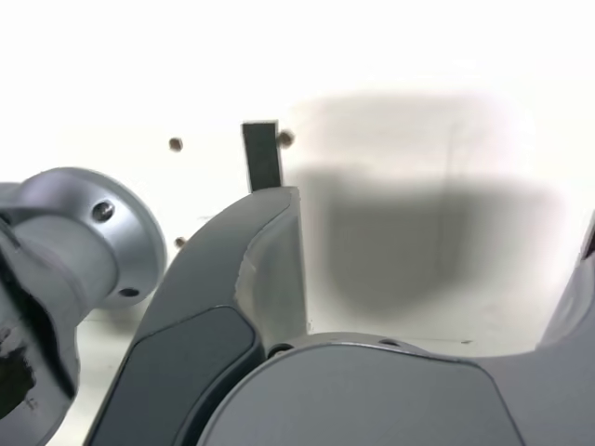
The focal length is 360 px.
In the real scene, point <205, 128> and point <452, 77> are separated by 13.0 cm, point to point.
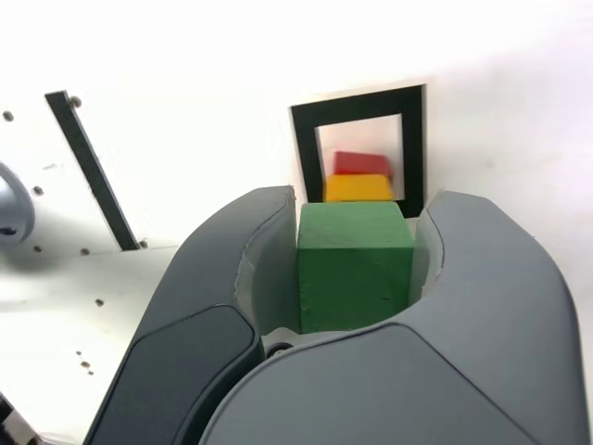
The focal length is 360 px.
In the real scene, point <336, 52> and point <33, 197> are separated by 29.8 cm, point to point.
